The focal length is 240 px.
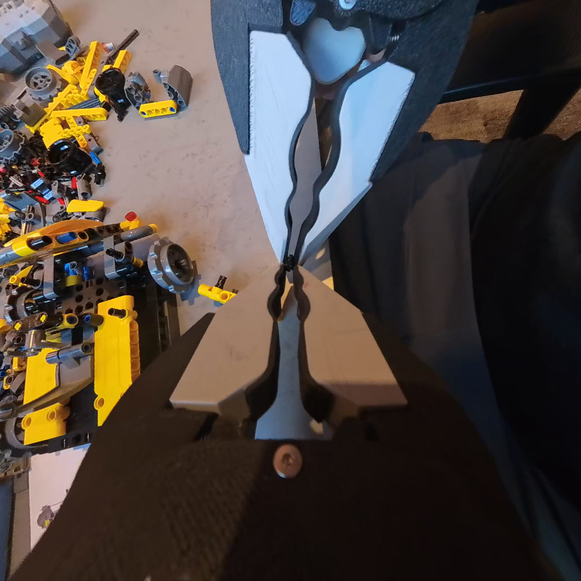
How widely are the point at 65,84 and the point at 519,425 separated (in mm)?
574

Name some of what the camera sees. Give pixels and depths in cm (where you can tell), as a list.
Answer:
- yellow-and-black brick vehicle (78,330)
- small yellow connector (217,292): 16.1 cm
- small black pin (287,263)
- desk (195,176): 22.1 cm

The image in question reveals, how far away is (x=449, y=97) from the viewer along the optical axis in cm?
24.7

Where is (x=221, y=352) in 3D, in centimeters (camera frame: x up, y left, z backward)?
(-2.0, 2.2, -7.9)

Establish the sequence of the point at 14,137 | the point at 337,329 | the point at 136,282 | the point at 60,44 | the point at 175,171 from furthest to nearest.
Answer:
the point at 60,44, the point at 14,137, the point at 175,171, the point at 136,282, the point at 337,329

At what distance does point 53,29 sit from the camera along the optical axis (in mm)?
293

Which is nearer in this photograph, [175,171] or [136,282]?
[136,282]

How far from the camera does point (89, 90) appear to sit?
269 mm

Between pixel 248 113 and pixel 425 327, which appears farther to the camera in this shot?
pixel 425 327

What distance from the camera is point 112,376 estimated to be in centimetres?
14.2

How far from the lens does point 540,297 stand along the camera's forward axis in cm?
16.2

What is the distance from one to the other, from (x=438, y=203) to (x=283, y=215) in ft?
0.68

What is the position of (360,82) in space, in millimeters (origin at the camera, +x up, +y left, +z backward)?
(82, -27, -95)

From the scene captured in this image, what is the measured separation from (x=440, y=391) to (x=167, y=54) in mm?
397

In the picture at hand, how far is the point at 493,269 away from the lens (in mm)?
201

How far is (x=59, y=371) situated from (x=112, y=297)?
0.05 m

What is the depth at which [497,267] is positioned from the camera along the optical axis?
19.7cm

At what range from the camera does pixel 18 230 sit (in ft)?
0.79
